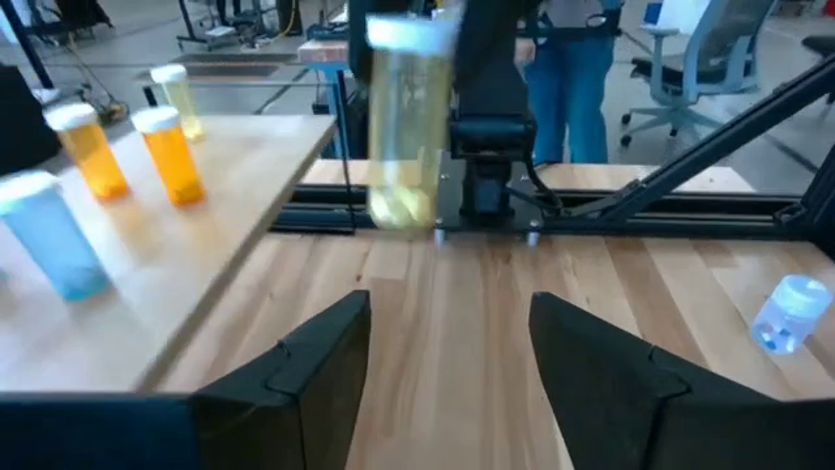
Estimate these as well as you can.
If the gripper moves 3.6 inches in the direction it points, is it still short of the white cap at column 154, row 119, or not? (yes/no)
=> yes
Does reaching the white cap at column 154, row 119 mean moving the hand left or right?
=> left
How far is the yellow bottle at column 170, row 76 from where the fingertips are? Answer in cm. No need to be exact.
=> about 36 centimeters
